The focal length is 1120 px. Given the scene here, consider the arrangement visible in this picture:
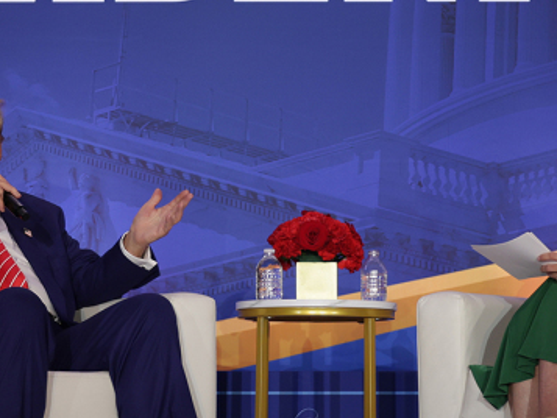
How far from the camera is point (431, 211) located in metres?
3.83

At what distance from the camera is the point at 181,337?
2802 millimetres

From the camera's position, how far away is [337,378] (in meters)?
3.57

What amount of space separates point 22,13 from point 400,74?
4.42 feet

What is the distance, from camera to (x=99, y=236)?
3.85 meters

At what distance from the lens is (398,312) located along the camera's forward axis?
12.3 ft

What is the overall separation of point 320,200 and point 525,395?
4.74ft

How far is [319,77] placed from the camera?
390 cm

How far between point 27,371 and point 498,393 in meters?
1.09

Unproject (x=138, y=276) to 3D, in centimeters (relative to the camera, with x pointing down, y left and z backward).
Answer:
(18, 37, -298)

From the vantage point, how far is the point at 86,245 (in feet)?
12.6

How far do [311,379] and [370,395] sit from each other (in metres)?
0.74

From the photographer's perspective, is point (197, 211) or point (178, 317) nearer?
point (178, 317)

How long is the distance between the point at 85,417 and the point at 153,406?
0.17m

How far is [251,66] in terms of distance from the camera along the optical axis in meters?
3.92

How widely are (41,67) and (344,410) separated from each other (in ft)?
5.20

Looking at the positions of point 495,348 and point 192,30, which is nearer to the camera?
point 495,348

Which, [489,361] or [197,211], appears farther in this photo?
[197,211]

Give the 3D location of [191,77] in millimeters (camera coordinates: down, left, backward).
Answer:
(-461, 305, -3911)

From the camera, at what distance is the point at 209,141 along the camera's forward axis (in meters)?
3.87

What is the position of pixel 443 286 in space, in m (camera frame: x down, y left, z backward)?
(0.26, -0.56, -3.78)
